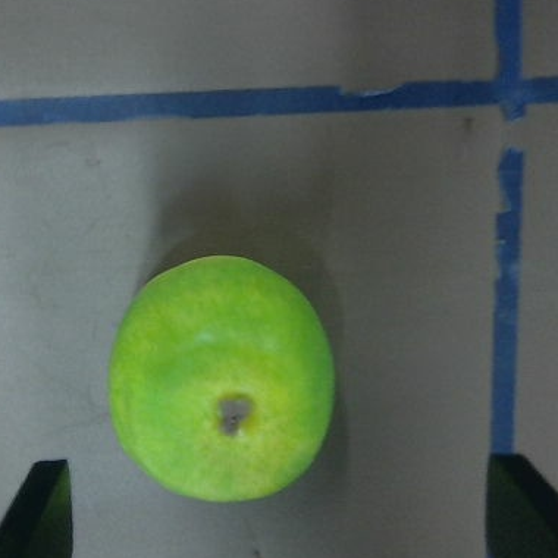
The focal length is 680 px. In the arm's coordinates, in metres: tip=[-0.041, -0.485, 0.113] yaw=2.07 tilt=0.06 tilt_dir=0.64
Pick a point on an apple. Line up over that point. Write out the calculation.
Apple: at (222, 367)
Going straight down, the gripper lands at: (262, 396)
Error right in the image ≈ -0.012 m
Error up in the image ≈ 0.009 m
Image right, in the arm's axes = (cos(yaw), sin(yaw)) = (cos(2.07), sin(2.07)) = (-0.479, 0.878)
Image up, in the arm's axes = (-sin(yaw), cos(yaw)) = (-0.878, -0.479)
Move = error right × image right + error up × image up = -0.012 × (-0.479, 0.878) + 0.009 × (-0.878, -0.479) = (-0.002, -0.015) m
New position = tip + move = (-0.041, -0.485) + (-0.002, -0.015) = (-0.043, -0.500) m
Distance to move = √((-0.002)² + (-0.015)²) = 0.015 m
Lined up already (within 0.02 m)? 0.015 < 0.02, so yes
